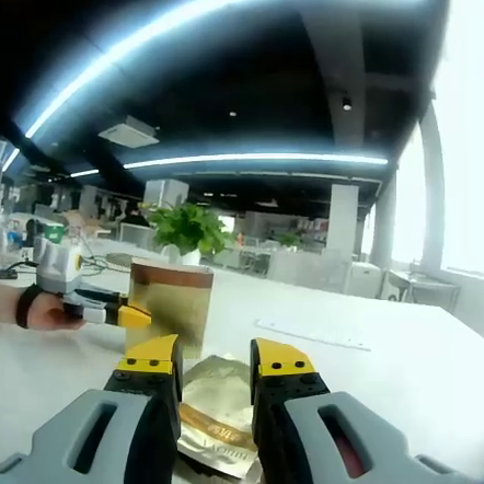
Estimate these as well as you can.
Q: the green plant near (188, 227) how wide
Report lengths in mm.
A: 269 mm
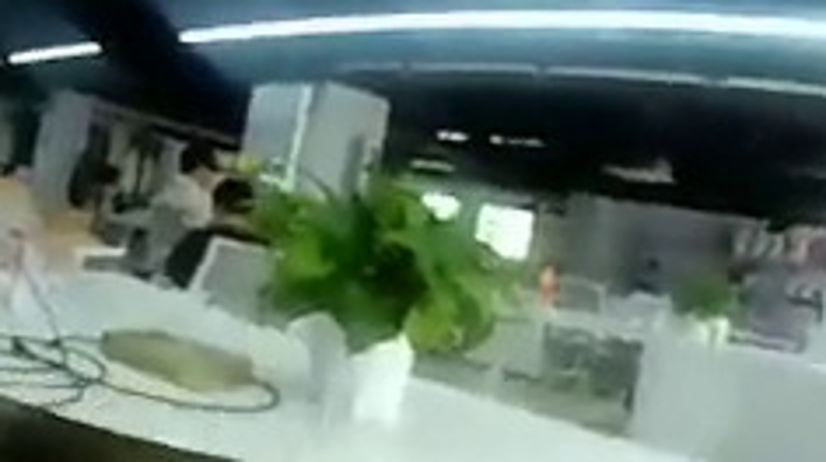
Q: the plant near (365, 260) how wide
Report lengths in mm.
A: 191 mm
